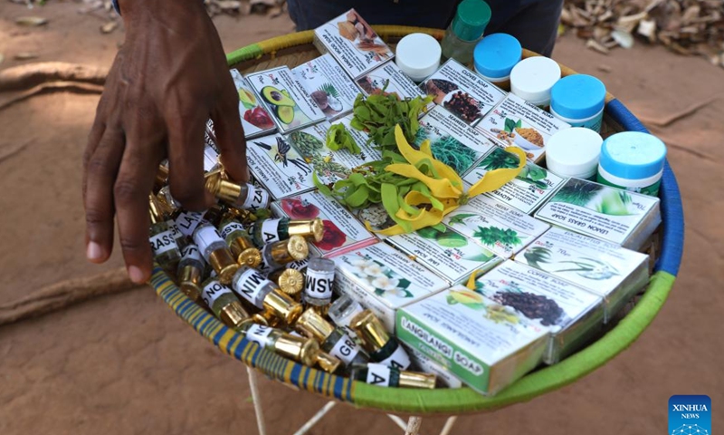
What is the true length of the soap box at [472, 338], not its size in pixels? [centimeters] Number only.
8.5
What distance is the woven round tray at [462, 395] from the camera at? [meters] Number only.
0.571
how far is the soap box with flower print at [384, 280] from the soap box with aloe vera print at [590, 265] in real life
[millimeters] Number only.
128
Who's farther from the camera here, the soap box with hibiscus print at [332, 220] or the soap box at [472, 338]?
soap box with hibiscus print
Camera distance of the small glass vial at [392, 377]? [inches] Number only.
23.1
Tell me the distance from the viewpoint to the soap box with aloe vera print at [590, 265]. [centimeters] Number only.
63.3
